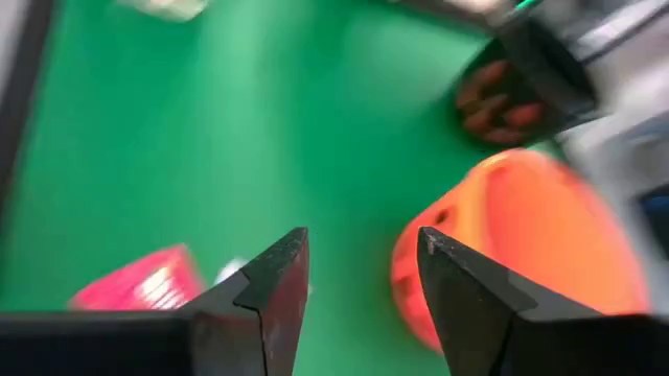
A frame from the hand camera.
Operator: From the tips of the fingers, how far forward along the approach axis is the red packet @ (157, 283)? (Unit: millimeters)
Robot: Roughly 108 mm.
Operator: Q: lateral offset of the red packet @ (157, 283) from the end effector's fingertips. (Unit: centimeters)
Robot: Close to 13.9 cm left.
